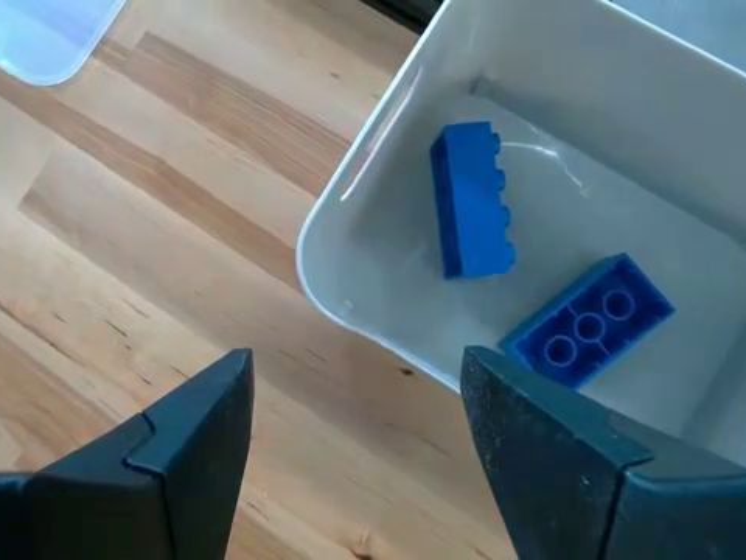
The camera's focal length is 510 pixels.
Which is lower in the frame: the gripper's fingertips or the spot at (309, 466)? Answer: The spot at (309, 466) is lower in the frame.
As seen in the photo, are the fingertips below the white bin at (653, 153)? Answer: Yes.
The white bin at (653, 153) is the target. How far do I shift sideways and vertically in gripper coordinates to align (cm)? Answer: The alignment correction needed for the white bin at (653, 153) in the end effector's frame is 13.7cm right and 3.2cm up.
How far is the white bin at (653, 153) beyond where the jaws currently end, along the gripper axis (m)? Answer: Looks like 0.130m.
